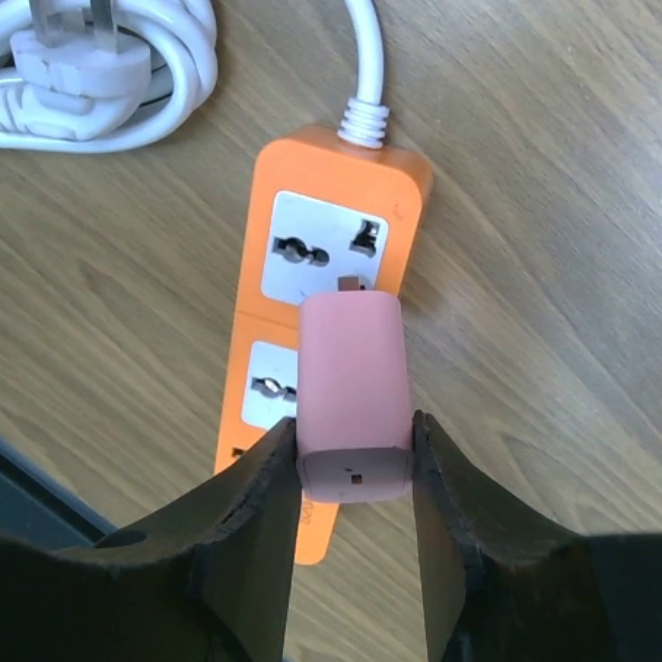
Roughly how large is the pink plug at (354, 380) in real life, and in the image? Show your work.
Physical size: about 5.3 cm
Edges: (354, 290), (354, 502)
Size in pixels = 502 - 290 = 212 px
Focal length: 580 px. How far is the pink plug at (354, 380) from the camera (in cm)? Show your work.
Depth = focal length * physical size / size in pixels = 580 * 5.3 / 212 = 14.5 cm
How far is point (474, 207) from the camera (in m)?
0.185
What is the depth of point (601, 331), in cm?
19.6
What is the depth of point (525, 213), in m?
0.183
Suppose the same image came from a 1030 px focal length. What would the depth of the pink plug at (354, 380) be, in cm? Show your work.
Depth = focal length * physical size / size in pixels = 1030 * 5.3 / 212 = 25.8 cm
